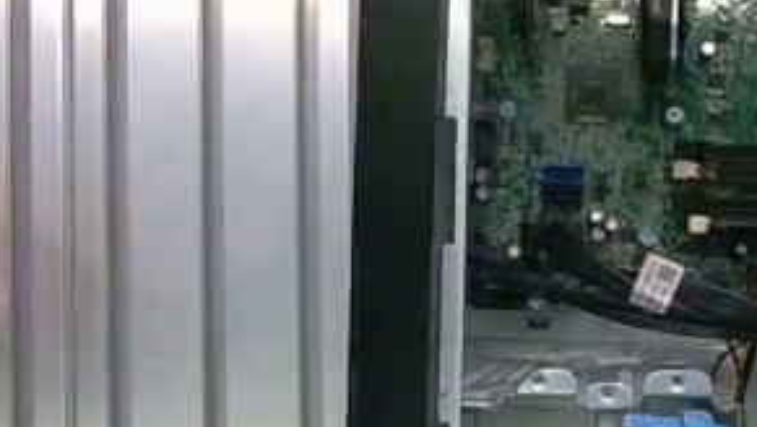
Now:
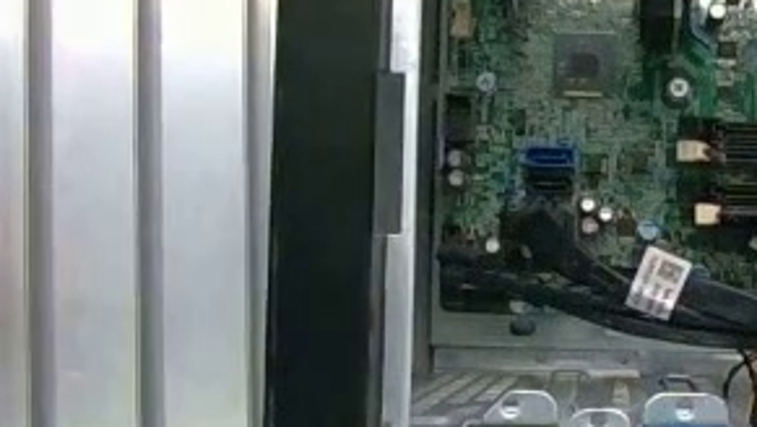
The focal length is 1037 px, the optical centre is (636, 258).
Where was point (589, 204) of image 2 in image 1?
[597, 215]
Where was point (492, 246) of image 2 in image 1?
[514, 251]
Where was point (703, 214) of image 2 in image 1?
[695, 225]
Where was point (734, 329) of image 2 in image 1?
[721, 322]
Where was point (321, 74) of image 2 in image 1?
[392, 119]
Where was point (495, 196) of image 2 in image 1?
[515, 208]
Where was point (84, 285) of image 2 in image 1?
[155, 284]
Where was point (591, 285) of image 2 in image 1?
[600, 285]
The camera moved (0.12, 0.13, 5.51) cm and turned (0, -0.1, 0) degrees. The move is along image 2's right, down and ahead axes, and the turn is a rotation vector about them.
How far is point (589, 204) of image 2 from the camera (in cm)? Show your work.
In image 1: (597, 215)
Lens distortion: small
Without the rotation = (597, 215) rotated by (0, 0.1, 0) degrees = (599, 215)
Disparity in y = 215 − 204 = 11 px
Pixels from centre = 215 − 258 = -43 px
Depth = (focal length × move down − pixels from centre × move ahead) ÷ disparity = (1037 × 0.13 − (-43) × 5.51) ÷ 11 = (134.81 − (-236.93)) ÷ 11 = 371.74 ÷ 11 = 33.8 cm
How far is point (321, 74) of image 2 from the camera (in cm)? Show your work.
In image 1: (392, 119)
Lens distortion: small
Without the rotation = (392, 119) rotated by (0, 0.1, 0) degrees = (394, 119)
Disparity in x = 394 − 321 = 73 px
Pixels from centre = 394 − 636 = -242 px
Depth = (focal length × move right − pixels from centre × move ahead) ÷ disparity = (1037 × 0.12 − (-242) × 5.51) ÷ 73 = (124.44 − (-1333.42)) ÷ 73 = 1457.86 ÷ 73 = 20.0 cm
